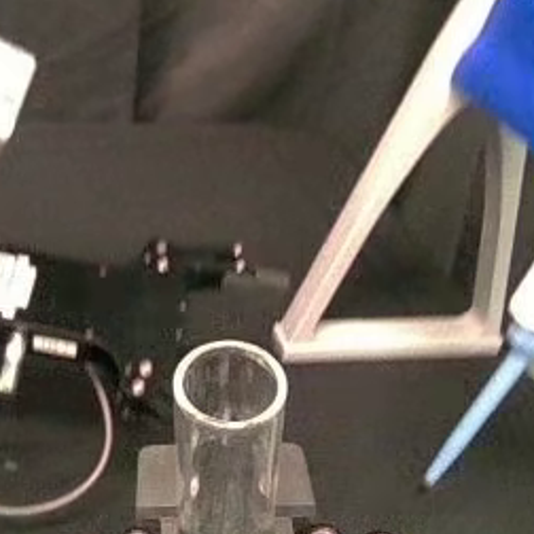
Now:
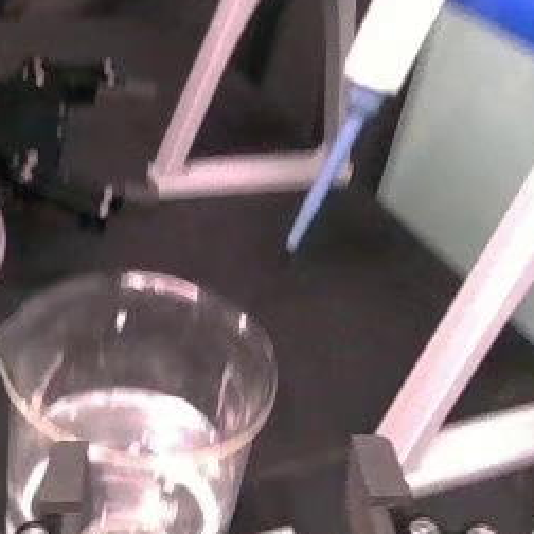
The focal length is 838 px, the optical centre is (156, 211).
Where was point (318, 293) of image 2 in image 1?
[458, 506]
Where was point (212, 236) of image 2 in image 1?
[341, 417]
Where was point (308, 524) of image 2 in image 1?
out of view
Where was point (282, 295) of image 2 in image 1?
[416, 505]
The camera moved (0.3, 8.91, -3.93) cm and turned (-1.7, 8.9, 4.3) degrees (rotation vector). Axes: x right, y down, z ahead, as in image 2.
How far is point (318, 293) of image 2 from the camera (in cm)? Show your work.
Same point in image 1: (458, 506)
Lens distortion: small
Without the rotation = (458, 506) rotated by (1.7, -8.9, -4.3) degrees = (335, 449)
Disparity in y = 449 - 293 = 156 px
Pixels from centre = 449 - 211 = 238 px
Depth = (focal length * move down - pixels from centre * move ahead) / disparity = (838 * 8.91 - 238 * (-3.93)) / 156 = (7466.58 - (-935.34)) / 156 = 8401.92 / 156 = 53.9 cm
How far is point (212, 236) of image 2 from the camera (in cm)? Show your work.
Same point in image 1: (341, 417)
Lens distortion: small
Without the rotation = (341, 417) rotated by (1.7, -8.9, -4.3) degrees = (221, 377)
Disparity in y = 377 - 236 = 141 px
Pixels from centre = 377 - 211 = 166 px
Depth = (focal length * move down - pixels from centre * move ahead) / disparity = (838 * 8.91 - 166 * (-3.93)) / 141 = (7466.58 - (-652.38)) / 141 = 8118.96 / 141 = 57.6 cm
